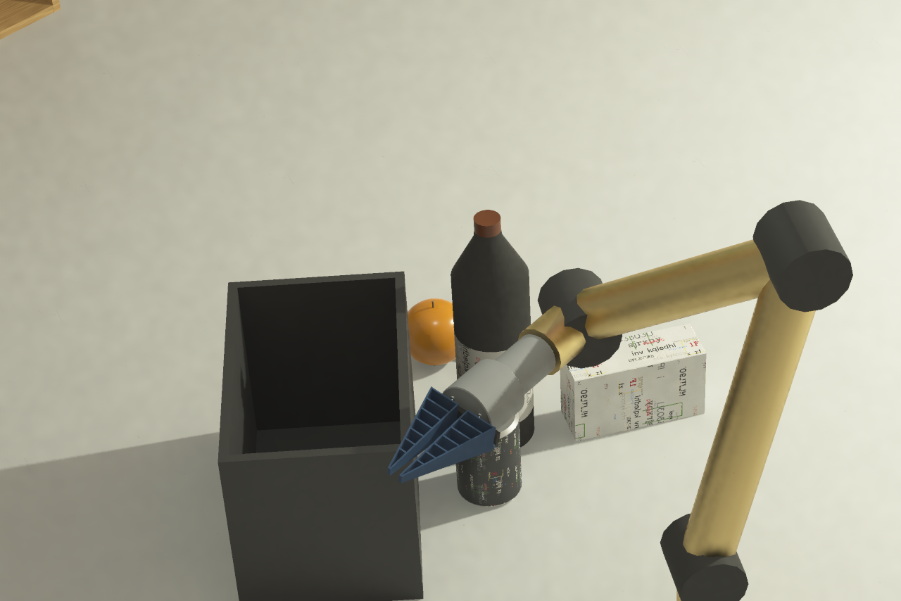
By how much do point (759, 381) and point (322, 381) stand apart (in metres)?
0.676

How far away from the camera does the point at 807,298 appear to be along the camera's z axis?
2.095 m

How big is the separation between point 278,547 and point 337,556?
65 millimetres

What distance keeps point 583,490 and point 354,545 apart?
0.312 m

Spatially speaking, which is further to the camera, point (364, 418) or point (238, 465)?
point (364, 418)

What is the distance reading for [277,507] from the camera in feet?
7.891

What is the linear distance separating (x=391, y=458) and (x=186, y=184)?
0.877m

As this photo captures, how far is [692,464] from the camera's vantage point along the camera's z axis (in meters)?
2.645

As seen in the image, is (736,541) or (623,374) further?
(623,374)

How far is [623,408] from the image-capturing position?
2.673 meters

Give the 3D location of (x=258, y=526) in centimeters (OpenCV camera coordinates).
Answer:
(-20.3, 23.9, 242.2)

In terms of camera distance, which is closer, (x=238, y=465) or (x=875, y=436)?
(x=238, y=465)

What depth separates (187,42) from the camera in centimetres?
341.0

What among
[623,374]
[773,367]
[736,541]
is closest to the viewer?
[773,367]

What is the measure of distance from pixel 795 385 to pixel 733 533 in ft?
1.620

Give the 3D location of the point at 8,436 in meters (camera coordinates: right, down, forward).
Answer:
(-0.529, 0.163, 2.741)

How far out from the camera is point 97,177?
3150mm

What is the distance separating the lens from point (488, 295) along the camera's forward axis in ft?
8.298

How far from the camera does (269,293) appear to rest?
2.595 metres

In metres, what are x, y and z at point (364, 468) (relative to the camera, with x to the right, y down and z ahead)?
(-0.089, 0.174, 2.376)

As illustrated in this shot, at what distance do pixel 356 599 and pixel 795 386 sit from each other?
2.012 feet

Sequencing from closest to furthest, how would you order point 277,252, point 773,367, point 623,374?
point 773,367, point 623,374, point 277,252

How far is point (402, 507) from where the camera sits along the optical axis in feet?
7.915
